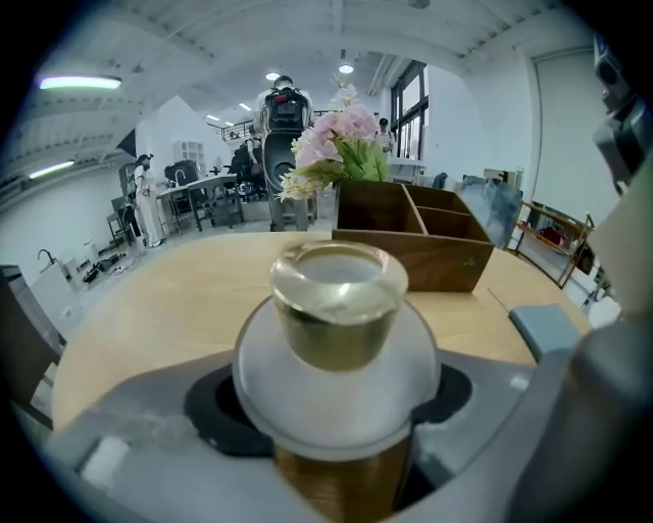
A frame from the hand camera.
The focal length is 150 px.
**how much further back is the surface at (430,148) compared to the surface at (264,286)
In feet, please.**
about 7.1 feet

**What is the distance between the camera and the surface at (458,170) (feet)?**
about 5.7 feet

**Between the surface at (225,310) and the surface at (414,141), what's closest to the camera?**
the surface at (225,310)

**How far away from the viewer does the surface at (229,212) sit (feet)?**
about 6.8 feet

